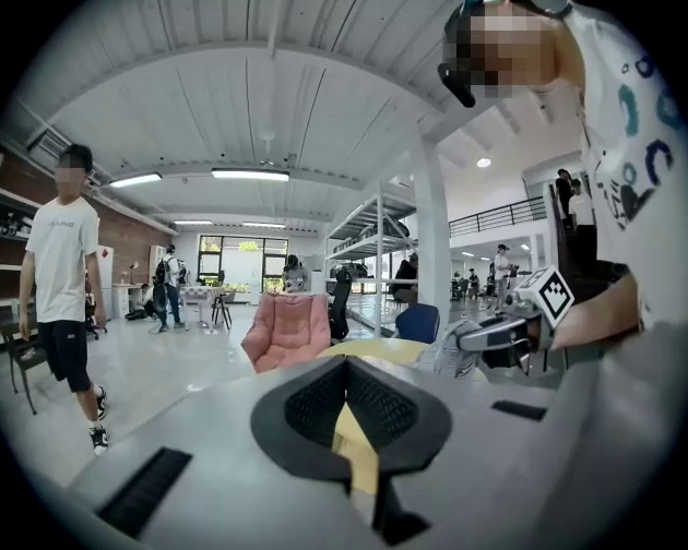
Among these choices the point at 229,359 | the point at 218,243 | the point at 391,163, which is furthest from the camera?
the point at 218,243

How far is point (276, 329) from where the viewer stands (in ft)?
4.637

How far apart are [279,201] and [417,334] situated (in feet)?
13.576

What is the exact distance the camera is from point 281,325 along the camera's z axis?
1448 millimetres

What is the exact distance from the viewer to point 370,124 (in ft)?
5.396

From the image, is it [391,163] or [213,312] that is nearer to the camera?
[391,163]

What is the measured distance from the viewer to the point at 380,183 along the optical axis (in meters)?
1.530

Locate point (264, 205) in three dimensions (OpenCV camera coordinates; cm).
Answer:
(-212.4, -187.2, 399.7)

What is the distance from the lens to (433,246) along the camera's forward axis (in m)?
1.459

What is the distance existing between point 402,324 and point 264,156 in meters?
3.085

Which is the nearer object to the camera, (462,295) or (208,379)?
(208,379)

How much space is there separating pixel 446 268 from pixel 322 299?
50.00 inches

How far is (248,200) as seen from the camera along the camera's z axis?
11.713 ft

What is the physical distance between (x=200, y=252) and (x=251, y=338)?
494.0 cm

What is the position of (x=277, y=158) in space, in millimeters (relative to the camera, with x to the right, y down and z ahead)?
(-1076, -1909, 2267)

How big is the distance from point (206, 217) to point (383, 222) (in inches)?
199.53

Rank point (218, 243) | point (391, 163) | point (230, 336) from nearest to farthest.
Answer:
point (391, 163), point (230, 336), point (218, 243)

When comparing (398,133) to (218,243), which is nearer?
(398,133)

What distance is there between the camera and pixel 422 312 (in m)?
1.336

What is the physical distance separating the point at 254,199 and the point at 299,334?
3.692m

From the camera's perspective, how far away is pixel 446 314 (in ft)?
4.860

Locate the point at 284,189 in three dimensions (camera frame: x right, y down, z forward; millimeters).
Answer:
(-1305, -1891, 3275)

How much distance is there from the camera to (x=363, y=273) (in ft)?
8.606
